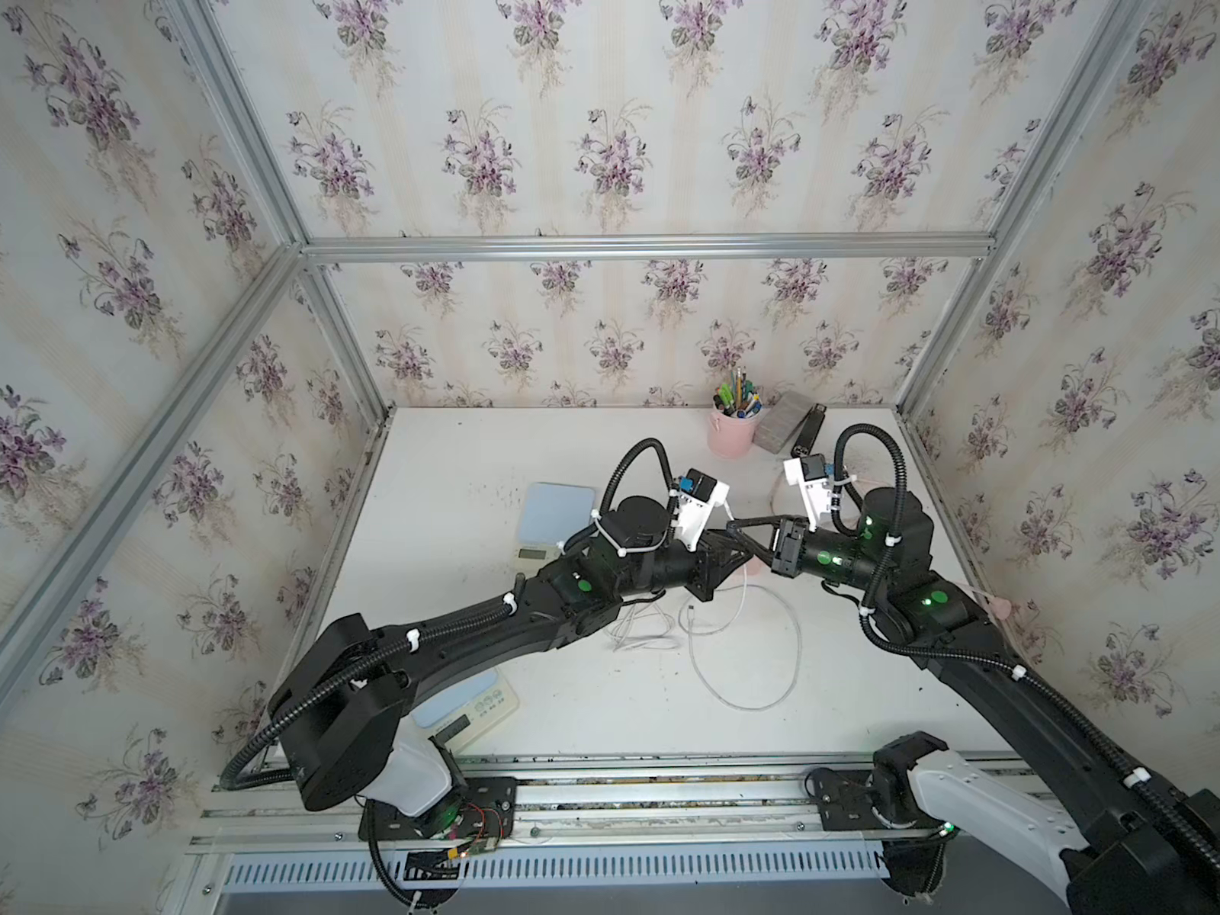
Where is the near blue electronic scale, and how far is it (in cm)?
(466, 713), 80.3 cm
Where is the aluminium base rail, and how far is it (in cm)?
(577, 821), 73.4 cm
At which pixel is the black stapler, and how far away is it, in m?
(813, 421), 1.188 m
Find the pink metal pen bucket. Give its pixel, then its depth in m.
(730, 438), 1.110 m
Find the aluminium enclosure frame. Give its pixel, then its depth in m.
(304, 255), 0.931 m
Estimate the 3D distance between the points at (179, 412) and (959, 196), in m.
1.185
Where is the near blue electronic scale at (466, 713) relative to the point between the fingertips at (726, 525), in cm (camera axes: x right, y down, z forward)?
-35.9, 28.0, 8.8
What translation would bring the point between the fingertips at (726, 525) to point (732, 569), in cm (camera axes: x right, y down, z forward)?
0.4, 5.2, -2.0
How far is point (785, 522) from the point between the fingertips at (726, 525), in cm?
8.4
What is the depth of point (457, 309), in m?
1.074
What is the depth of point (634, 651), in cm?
87.5
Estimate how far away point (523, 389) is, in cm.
121.6
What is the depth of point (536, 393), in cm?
122.3
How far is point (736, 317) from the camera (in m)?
1.105
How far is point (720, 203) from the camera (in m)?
0.940
